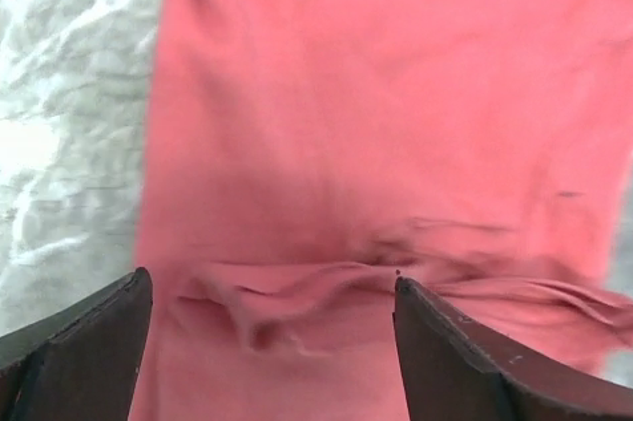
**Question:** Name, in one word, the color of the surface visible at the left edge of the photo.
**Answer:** Gray

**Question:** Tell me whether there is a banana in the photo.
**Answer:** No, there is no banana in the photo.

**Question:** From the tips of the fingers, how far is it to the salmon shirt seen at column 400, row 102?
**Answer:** 14.9 cm.

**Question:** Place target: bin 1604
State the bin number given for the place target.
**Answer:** The place target is bin 1604.

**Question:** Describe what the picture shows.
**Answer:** A wrinkled, salmon-red piece of fabric lies on a mottled gray surface, with two dark gripper fingers reaching in from the bottom of the view.

